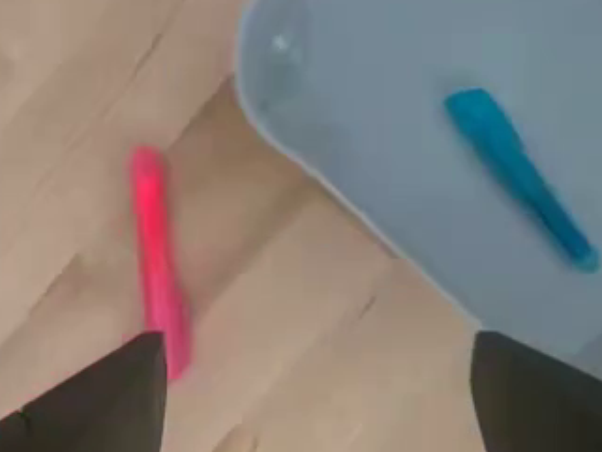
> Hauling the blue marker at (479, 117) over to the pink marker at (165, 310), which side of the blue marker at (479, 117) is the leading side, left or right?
left
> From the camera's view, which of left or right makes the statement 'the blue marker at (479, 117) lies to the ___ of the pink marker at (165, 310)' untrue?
left
